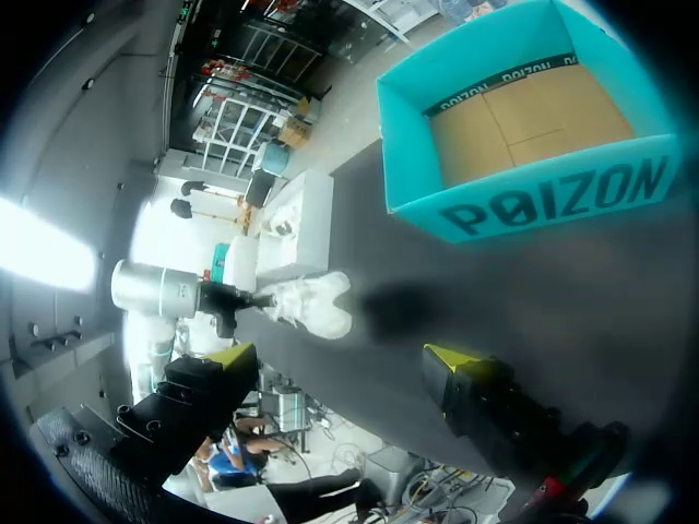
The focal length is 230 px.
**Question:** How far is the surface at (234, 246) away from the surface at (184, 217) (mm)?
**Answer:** It's about 3629 millimeters.

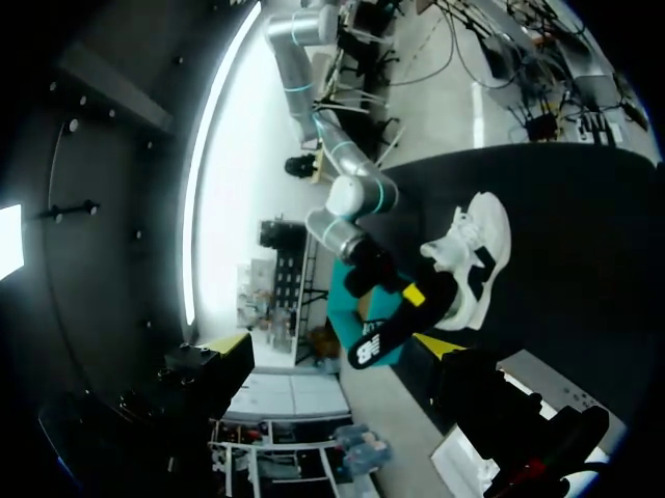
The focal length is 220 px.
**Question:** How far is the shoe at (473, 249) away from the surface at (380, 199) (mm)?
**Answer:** It's about 286 millimeters.

